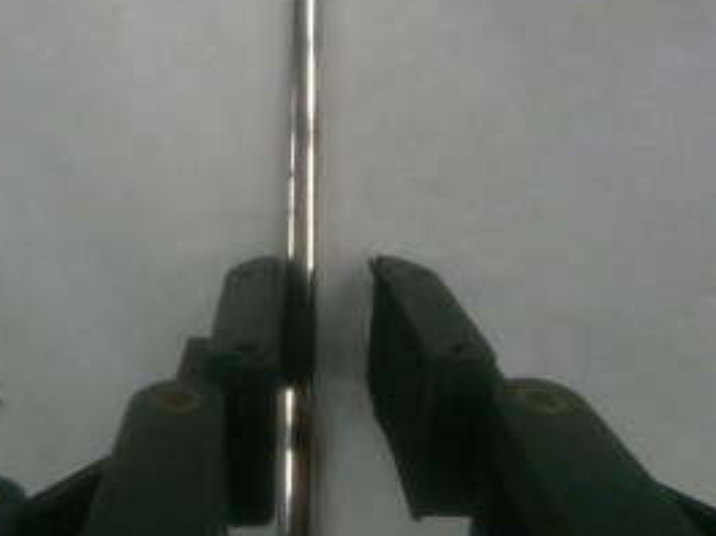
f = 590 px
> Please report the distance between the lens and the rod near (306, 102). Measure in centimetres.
The depth is 10.6 cm.
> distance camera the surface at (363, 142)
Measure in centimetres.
The camera is 10.9 cm from the surface at (363, 142).
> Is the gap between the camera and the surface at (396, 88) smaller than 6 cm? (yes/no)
No
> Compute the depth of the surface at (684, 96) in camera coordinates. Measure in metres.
I'd say 0.115 m.
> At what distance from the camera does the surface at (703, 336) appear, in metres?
Estimated at 0.122 m.
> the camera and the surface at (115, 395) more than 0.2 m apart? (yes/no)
No
